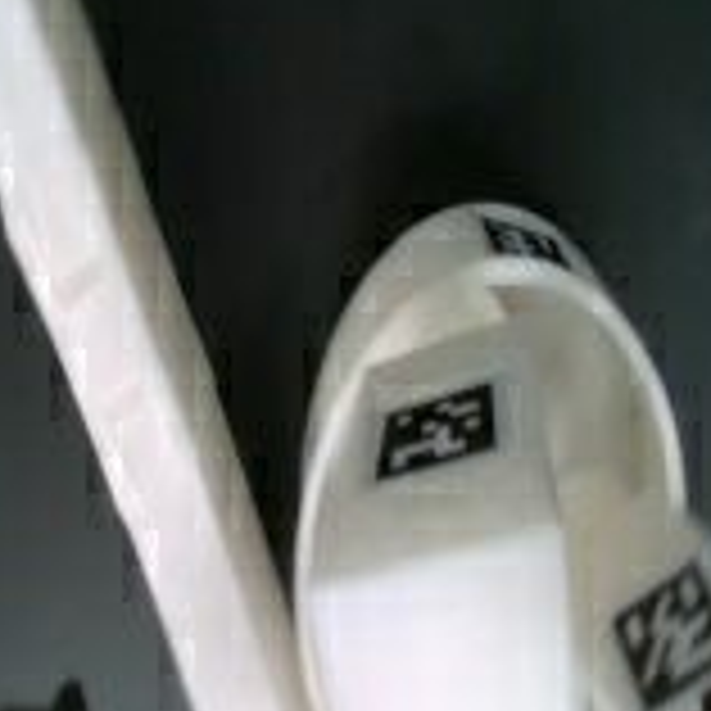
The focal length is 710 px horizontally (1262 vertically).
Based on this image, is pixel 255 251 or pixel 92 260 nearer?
pixel 92 260

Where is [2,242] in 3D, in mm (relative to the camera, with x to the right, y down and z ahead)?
(-96, -17, 194)

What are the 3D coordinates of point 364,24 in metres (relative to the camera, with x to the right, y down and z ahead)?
(0.002, -0.049, 0.189)

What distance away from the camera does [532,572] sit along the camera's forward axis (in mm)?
97

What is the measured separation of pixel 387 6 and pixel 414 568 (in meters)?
0.112

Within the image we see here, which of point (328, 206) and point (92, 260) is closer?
point (92, 260)

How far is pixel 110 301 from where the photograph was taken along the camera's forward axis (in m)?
0.168

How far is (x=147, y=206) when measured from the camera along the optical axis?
191 millimetres

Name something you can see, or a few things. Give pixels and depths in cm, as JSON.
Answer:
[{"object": "long plain white strip", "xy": [106, 332], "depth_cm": 17.0}, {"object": "tagged leg", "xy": [468, 446], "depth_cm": 11.8}]

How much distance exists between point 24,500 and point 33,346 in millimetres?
28

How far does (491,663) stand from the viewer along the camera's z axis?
10.1 cm

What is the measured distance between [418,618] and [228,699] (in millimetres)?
106

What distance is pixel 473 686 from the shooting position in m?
0.102

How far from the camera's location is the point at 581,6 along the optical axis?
0.190 m

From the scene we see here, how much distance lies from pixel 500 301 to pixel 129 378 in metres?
0.094

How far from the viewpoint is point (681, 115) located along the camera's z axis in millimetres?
197

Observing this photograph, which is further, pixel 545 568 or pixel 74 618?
pixel 74 618

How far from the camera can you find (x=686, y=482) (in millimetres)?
219
